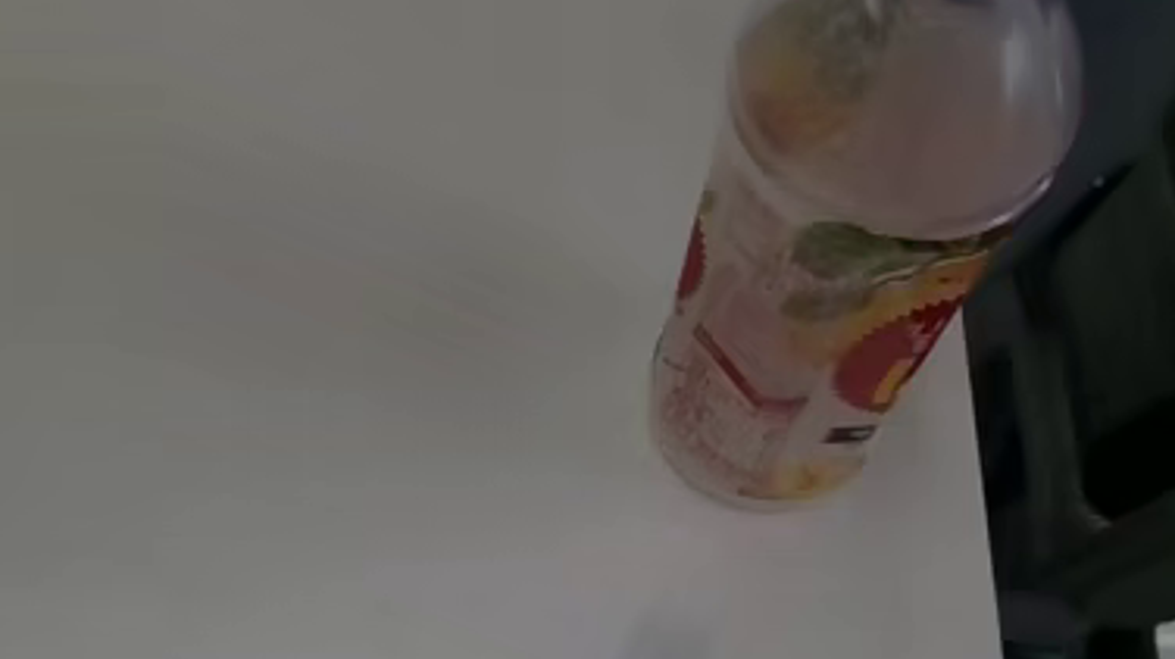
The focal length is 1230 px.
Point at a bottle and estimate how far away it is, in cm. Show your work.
Position in the image: (857, 204)
Opposite edges: (744, 27), (1024, 216)
Span in pixels = √((1024 − 744)² + (216 − 27)²) = 338 px
True span ≈ 6.4 cm
Depth = focal length × true span / span in pixels = 1230 × 6.4 / 338 = 23.3 cm
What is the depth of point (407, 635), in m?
0.338
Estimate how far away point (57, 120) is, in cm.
41.7
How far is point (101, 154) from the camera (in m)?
0.411
